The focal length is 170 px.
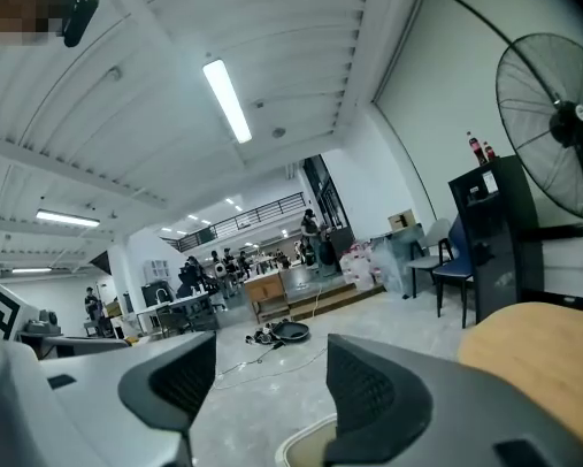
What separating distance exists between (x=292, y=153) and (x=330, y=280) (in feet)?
8.178

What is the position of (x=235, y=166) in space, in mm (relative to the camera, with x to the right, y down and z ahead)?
(-1063, -1323, 3172)

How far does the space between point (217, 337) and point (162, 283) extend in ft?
6.903

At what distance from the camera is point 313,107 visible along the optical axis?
2.413m

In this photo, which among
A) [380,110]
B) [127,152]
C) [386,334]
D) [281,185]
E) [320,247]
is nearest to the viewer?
[386,334]

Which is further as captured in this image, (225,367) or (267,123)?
(267,123)

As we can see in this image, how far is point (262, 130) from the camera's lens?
8.354ft

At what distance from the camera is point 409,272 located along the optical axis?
185.3 centimetres

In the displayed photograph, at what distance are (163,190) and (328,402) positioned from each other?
386.2 centimetres

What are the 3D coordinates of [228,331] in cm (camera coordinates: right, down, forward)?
(-107.7, 170.6, 259.3)

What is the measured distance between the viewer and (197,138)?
2090 millimetres

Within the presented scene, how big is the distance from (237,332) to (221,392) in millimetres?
1472

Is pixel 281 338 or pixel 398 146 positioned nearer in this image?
pixel 281 338

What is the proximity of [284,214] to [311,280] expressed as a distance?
2640 mm

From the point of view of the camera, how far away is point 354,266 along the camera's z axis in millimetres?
2554

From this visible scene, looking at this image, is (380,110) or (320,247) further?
(320,247)

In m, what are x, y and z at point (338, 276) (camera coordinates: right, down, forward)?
(0.891, 0.792, 3.153)

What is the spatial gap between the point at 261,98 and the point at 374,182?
2.078 m

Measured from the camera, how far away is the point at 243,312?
3003 mm

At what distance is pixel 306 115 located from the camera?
2.549 metres

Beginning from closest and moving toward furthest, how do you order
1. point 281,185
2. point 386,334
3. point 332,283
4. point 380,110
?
point 386,334, point 380,110, point 332,283, point 281,185

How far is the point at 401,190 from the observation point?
2153mm

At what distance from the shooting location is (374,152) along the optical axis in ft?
7.985
